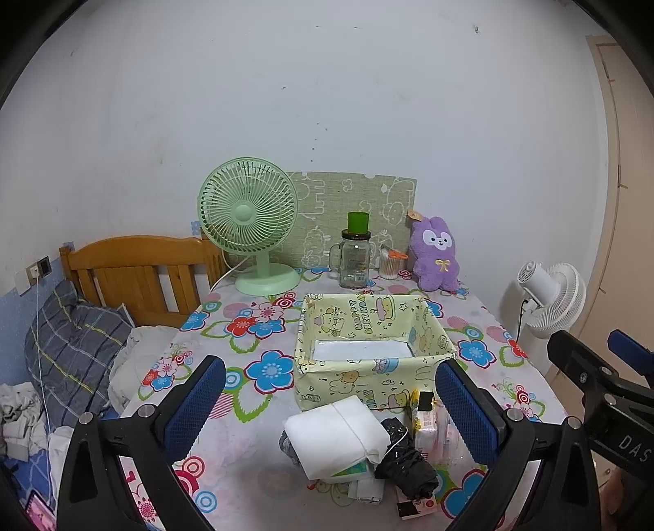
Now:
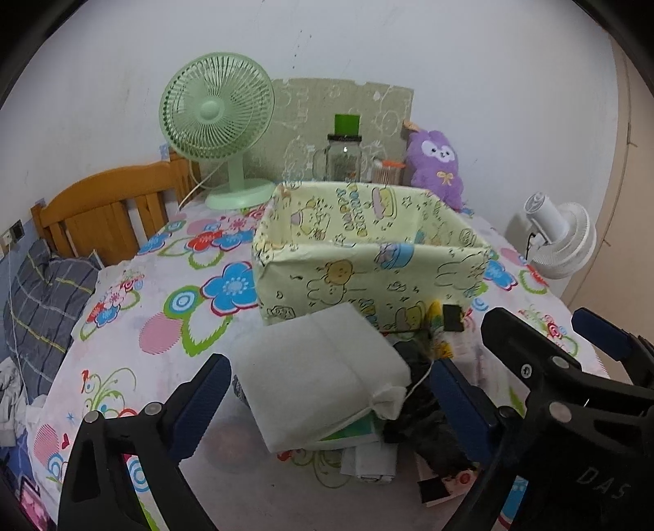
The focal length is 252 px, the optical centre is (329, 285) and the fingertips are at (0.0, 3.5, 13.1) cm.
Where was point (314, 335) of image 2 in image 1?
[334, 416]
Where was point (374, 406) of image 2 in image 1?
[368, 456]
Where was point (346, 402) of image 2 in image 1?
[352, 453]
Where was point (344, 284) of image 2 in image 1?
[353, 382]
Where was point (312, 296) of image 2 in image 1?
[332, 389]
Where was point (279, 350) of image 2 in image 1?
[315, 425]
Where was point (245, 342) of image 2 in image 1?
[294, 420]
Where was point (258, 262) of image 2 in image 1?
[299, 371]
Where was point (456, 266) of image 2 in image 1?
[429, 368]
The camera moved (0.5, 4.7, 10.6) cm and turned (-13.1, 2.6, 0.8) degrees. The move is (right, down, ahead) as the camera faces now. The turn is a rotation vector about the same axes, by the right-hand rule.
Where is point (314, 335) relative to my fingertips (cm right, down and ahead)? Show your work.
Same point in image 1: (334, 416)
Lens distortion: too large to triangulate
Estimated depth ≈ 14.4 cm
Right of the camera = (x - centre x) * depth / focal length = (314 - 329) * 14.4 / 252 = -0.9 cm
Down from the camera = (y - centre y) * depth / focal length = (335 - 285) * 14.4 / 252 = 2.9 cm
Offset = (right, down, depth) - fingertips = (-0.9, 2.9, 14.4) - (0.0, 3.5, 13.1) = (-0.9, -0.6, 1.3) cm
If I closed now, would that point be between the fingertips? maybe
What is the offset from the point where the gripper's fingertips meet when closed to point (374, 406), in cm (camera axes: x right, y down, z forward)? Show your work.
Same point in image 1: (368, 456)
Lens distortion: too large to triangulate
Estimated depth ≈ 12.0 cm
Right of the camera ≈ 2.3 cm
Down from the camera ≈ 6.3 cm
Offset = (right, down, depth) - fingertips = (2.3, 6.3, 12.0) - (0.0, 3.5, 13.1) = (2.3, 2.8, -1.1) cm
If I closed now, would that point be between the fingertips? no
